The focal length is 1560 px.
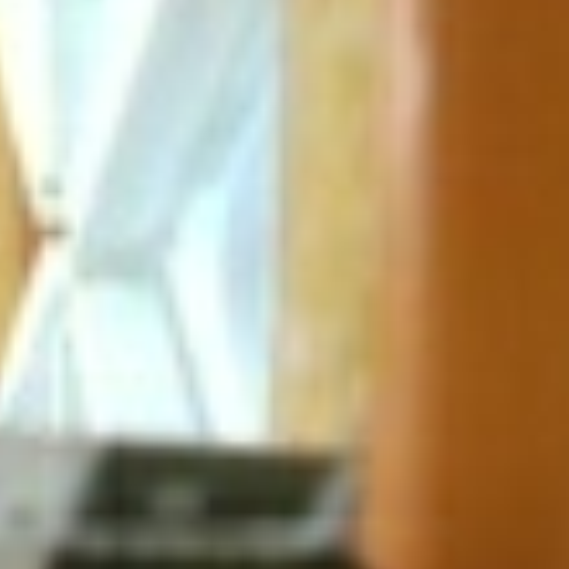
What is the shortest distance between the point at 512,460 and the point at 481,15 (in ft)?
0.050

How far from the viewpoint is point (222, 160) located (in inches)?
6.63

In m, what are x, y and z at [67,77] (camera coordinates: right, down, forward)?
(-0.025, -0.024, 0.192)

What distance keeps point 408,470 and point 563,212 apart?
0.035 feet

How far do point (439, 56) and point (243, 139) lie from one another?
11.3cm

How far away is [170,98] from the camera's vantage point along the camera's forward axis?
0.507 ft

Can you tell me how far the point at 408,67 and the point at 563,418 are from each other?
0.043 ft

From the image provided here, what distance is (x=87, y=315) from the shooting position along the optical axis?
183 mm

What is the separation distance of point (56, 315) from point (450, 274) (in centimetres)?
15.2

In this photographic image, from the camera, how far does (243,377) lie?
0.564 ft

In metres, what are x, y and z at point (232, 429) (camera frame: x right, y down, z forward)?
(-0.005, 0.015, 0.168)

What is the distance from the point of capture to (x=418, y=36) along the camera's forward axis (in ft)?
0.170

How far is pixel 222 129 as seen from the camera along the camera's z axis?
162 millimetres

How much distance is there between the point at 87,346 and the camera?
18.0 centimetres

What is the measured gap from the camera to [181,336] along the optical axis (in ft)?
0.591

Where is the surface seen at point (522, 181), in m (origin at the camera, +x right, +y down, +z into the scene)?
(0.008, -0.003, 0.052)

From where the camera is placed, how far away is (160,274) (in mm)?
188
